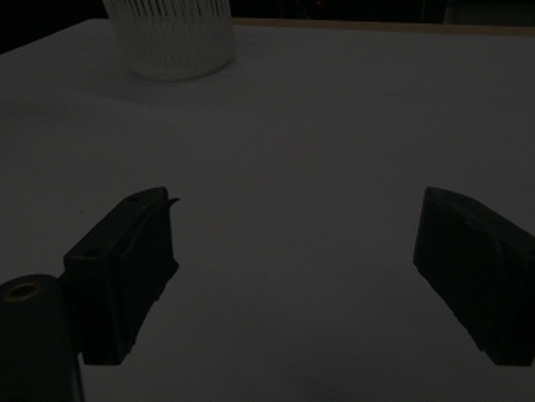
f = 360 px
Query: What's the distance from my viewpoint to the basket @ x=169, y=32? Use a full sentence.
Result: The distance between the lens and the basket @ x=169, y=32 is 33 centimetres.
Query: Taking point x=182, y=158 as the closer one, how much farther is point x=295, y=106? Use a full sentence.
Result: The depth offset of point x=295, y=106 relative to point x=182, y=158 is 4 centimetres.
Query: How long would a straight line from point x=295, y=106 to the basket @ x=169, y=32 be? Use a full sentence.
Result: The distance from point x=295, y=106 to the basket @ x=169, y=32 is 14 centimetres.
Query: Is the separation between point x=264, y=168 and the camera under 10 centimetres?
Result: Nope.
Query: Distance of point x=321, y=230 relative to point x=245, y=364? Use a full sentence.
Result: Going straight from point x=245, y=364 to point x=321, y=230 covers 8 centimetres.
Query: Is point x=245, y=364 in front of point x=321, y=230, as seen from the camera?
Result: Yep.
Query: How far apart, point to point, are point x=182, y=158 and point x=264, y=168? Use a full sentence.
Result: The real-world distance between point x=182, y=158 and point x=264, y=168 is approximately 6 centimetres.
